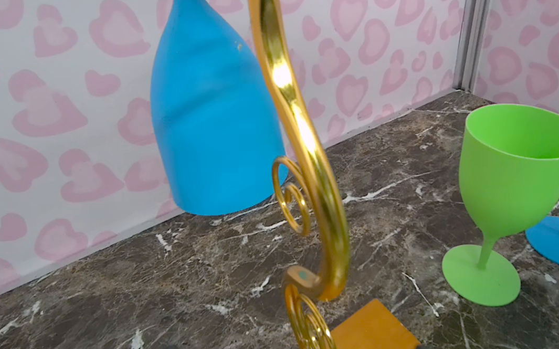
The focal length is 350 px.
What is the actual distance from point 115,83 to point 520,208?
0.445 meters

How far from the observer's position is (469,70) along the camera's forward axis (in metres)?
0.726

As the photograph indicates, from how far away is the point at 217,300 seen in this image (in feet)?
1.284

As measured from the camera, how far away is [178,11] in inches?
6.87

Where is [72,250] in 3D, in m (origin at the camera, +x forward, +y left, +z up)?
(0.499, 0.283, -0.096)

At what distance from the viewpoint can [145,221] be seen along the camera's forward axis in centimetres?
50.8

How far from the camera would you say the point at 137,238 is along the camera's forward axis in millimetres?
485

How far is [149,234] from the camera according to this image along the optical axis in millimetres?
487

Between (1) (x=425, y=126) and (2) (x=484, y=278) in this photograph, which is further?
(1) (x=425, y=126)

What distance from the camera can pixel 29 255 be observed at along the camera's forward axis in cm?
47.6

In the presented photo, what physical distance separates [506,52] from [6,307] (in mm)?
877

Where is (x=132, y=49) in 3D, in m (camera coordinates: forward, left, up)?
(0.431, 0.177, 0.143)

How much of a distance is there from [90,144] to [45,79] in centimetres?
8.5

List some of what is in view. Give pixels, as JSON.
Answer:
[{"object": "wine glass", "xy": [210, 110]}]

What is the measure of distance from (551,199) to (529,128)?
0.067 m

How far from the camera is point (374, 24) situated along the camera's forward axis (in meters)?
0.588

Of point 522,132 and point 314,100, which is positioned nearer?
point 522,132

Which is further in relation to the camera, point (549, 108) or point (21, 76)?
point (549, 108)
